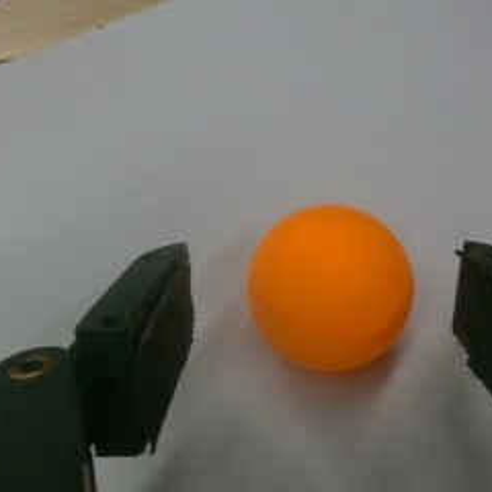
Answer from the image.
**how wide the ball is, in centimetres?**
3.7 cm.

